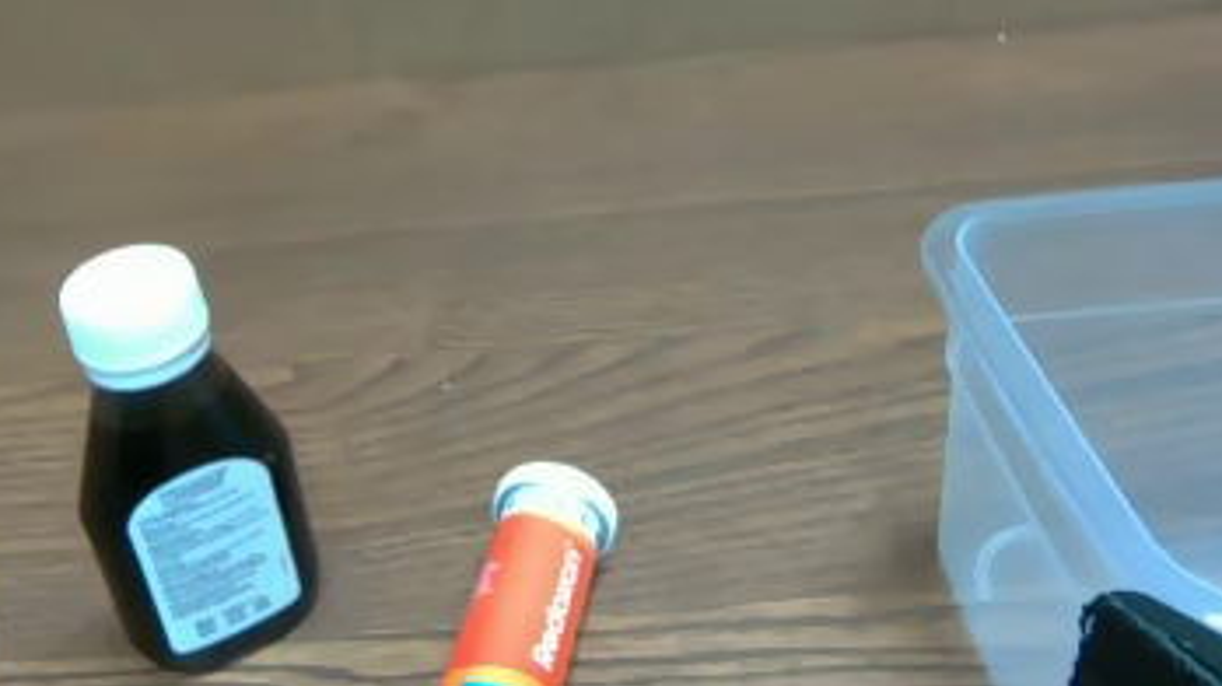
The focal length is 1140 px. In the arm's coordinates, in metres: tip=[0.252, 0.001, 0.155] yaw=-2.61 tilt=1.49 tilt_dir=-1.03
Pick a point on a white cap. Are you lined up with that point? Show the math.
White cap: pixel (138, 316)
Spot straight below the gripper: below the image
Offset right in the image ≈ -0.091 m
Offset up in the image ≈ 0.142 m
Image right, in the arm's axes = (cos(yaw), sin(yaw)) = (cos(-2.61), sin(-2.61)) = (-0.862, -0.507)
Image up, in the arm's axes = (-sin(yaw), cos(yaw)) = (0.507, -0.862)
Move = offset right × image right + offset up × image up = -0.091 × (-0.862, -0.507) + 0.142 × (0.507, -0.862) = (0.150, -0.076) m
Target = tip + move = (0.252, 0.001) + (0.150, -0.076) = (0.402, -0.075) m
Distance to move = √(0.150² + (-0.076)²) = 0.168 m
Lined up (within 0.02 m)? 0.168 ≥ 0.02, so no
